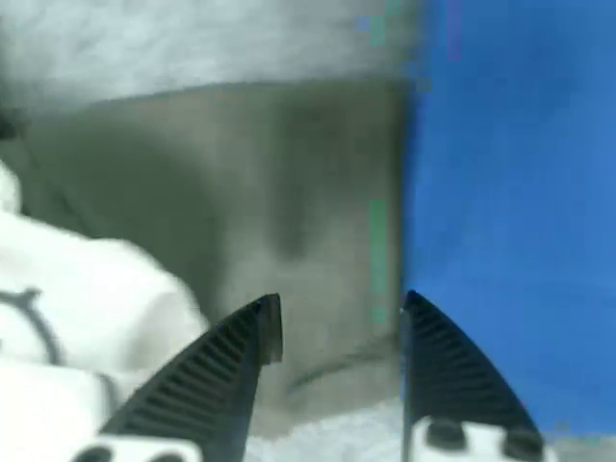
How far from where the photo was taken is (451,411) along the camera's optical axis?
0.077 metres

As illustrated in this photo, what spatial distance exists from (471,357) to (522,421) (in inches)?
0.68

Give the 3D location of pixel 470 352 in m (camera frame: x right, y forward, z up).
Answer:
(0.035, 0.091, -0.026)

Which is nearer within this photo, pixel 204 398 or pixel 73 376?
pixel 204 398

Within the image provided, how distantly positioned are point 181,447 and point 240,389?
2.6cm

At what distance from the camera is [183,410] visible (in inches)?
3.42

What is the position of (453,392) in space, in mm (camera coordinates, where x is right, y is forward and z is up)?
(29, 82, -31)

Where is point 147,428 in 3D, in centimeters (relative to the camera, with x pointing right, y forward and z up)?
(-2.8, 8.2, -3.8)

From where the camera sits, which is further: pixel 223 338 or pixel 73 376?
pixel 73 376

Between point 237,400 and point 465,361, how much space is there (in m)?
0.049

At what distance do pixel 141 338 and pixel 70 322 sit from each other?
0.025m

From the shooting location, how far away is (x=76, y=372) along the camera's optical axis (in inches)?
6.27

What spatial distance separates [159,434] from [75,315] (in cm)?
9.4

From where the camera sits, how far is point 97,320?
0.521 ft

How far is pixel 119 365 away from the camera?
0.165 metres

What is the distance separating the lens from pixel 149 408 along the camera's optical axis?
8.7 centimetres

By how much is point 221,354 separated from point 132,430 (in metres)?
0.026

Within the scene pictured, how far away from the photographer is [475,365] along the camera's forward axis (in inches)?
3.46

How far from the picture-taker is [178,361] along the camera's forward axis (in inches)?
3.93

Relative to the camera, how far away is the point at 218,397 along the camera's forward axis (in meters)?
0.091
